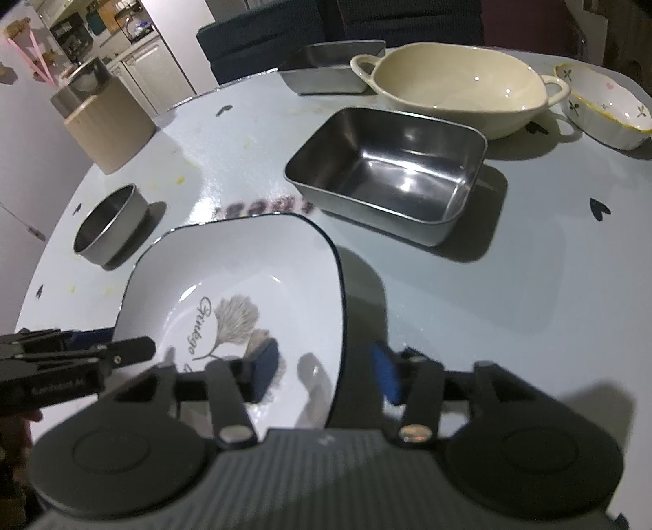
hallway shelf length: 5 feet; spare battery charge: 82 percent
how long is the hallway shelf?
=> 5 feet
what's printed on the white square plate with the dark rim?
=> it has a brownish leafy plant drawing with the word ginkgo beside it.
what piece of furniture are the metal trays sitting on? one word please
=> table
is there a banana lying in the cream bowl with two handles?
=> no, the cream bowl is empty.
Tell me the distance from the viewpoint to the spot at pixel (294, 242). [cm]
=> 18.4
